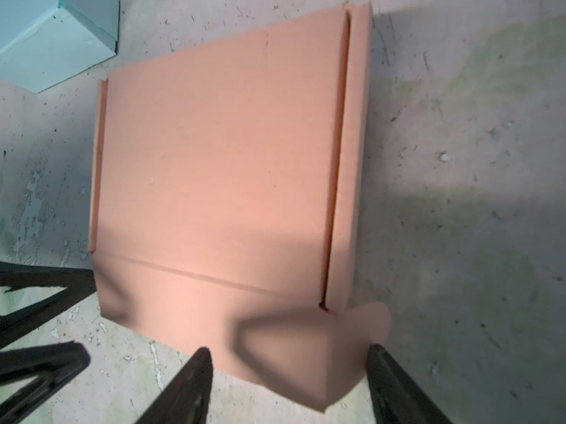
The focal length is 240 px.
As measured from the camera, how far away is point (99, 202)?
0.482 ft

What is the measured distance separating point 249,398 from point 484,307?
0.429 ft

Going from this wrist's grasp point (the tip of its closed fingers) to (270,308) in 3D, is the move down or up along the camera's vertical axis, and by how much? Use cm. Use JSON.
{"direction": "up", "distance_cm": 1.8}

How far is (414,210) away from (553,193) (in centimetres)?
4.9

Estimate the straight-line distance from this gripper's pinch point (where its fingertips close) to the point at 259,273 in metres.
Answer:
0.032

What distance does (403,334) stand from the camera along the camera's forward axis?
110mm

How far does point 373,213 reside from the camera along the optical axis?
0.394ft

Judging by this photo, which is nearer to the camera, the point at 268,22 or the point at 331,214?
the point at 331,214

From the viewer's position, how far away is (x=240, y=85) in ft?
0.347

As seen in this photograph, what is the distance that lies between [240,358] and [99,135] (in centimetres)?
14.5

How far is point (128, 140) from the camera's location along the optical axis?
0.136m

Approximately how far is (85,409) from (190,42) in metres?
0.297

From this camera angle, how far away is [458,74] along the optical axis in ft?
0.364

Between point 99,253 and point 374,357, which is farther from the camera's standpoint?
point 99,253

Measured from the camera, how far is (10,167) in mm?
298

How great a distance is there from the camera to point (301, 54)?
0.311 ft

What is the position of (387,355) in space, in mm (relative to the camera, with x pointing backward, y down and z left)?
(-83, 48, -37)

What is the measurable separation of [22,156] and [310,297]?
1.258 feet

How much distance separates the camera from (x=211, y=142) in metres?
0.111

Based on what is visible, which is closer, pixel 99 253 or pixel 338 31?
pixel 338 31

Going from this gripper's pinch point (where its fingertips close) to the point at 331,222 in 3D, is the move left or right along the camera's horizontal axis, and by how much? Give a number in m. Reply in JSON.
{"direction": "right", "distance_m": 0.018}

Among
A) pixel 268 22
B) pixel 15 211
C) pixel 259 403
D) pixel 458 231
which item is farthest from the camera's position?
pixel 15 211

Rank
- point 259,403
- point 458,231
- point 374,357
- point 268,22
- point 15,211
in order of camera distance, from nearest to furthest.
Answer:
1. point 374,357
2. point 458,231
3. point 259,403
4. point 268,22
5. point 15,211

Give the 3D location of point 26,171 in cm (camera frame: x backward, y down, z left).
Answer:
(-28.0, -4.3, 29.5)

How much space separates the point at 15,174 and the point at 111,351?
0.251 metres

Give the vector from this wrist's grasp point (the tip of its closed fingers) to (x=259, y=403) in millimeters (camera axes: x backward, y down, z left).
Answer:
(-44, 51, 14)

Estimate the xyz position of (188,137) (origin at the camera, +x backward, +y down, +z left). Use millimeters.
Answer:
(-117, -33, 45)
